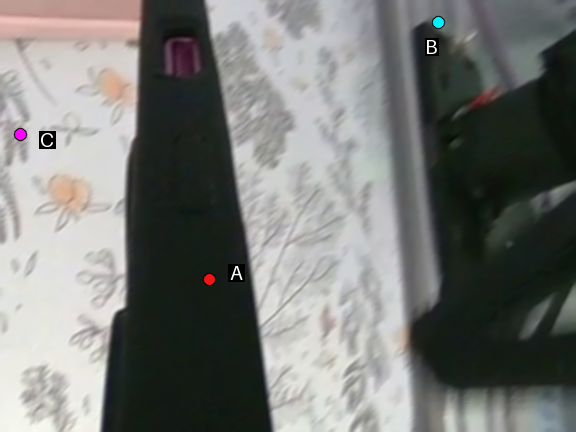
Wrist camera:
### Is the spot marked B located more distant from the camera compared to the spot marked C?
yes

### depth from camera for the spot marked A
Looking through the camera, the spot marked A is about 8.9 cm away.

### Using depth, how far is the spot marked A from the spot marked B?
The spot marked A and the spot marked B are 51.6 cm apart.

